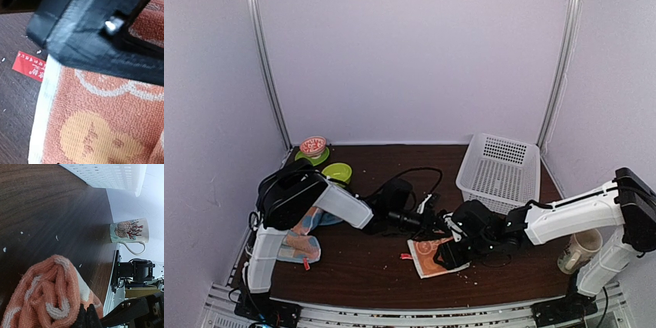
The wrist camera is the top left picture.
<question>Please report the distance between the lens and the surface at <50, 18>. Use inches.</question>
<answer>The depth of the surface at <50, 18> is 2.1 inches.</answer>
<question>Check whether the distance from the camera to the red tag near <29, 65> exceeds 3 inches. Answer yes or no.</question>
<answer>Yes.</answer>
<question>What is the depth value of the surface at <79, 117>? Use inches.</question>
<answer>The camera is separated from the surface at <79, 117> by 5.1 inches.</answer>
